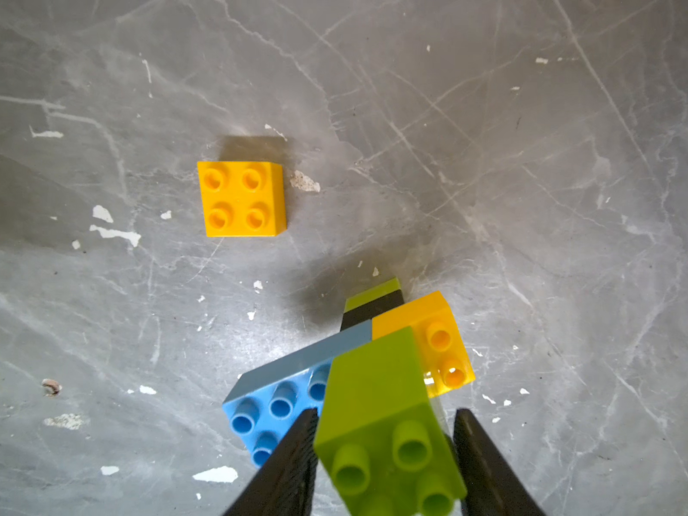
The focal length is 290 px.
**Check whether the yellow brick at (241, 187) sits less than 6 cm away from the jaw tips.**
Nope

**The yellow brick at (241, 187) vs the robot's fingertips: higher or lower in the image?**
Higher

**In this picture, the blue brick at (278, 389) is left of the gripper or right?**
Left

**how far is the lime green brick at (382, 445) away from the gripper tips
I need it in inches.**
1.0 in

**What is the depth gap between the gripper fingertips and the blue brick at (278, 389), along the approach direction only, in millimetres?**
18 mm

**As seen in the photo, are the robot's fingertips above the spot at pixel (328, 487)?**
Yep

